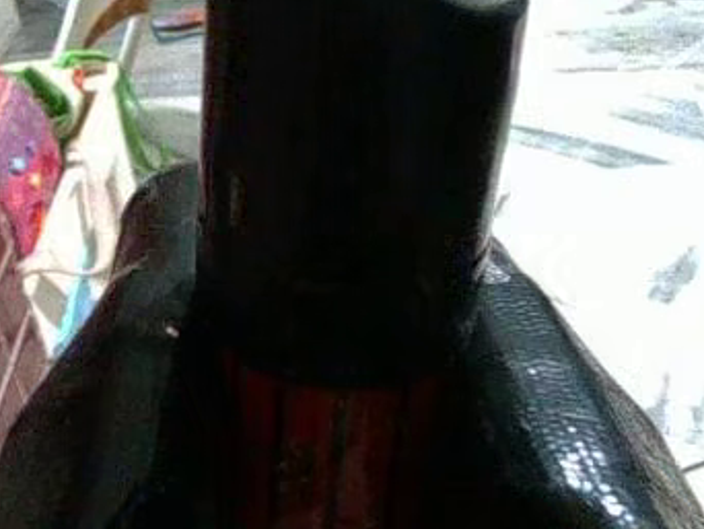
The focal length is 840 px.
[INFO] the spot at (243, 482) distance from viewpoint: 7.4 cm.
[INFO] the spot at (416, 418) depth (from camera): 6.9 cm.
[INFO] the spot at (472, 235) camera distance: 6.2 cm.
